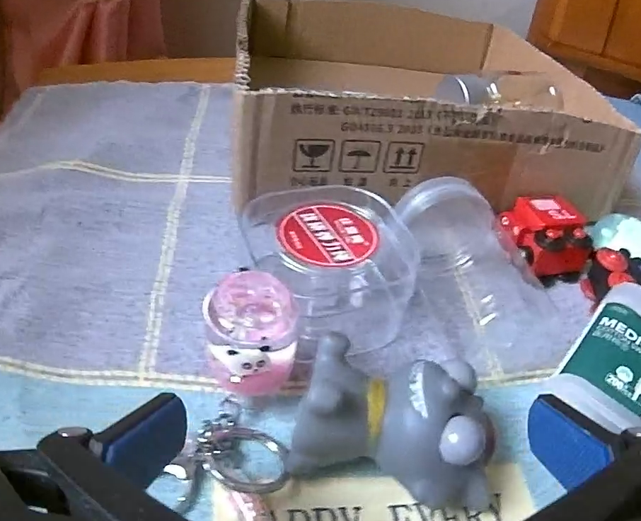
How far into the scene is the spot at pixel column 66, row 173, counting from the camera? A rough figure will do. Say it as you would aloud.

thirty centimetres

Estimate how far from the lens the pink panda keychain near column 249, row 335 is. A rough figure will do. Say it as you would aloud.

seventeen centimetres

How much distance separates the camera from the spot at pixel column 15, row 54? A rough figure will do. Say it as you would aloud.

sixty-four centimetres

For this photo, is the spot at pixel column 29, row 107 or the spot at pixel column 486, row 232 closer to the camera?

the spot at pixel column 486, row 232

what's the real distance the spot at pixel column 143, row 418 to the pink panda keychain near column 249, row 335
A rough figure will do. Say it as you would aloud.

six centimetres

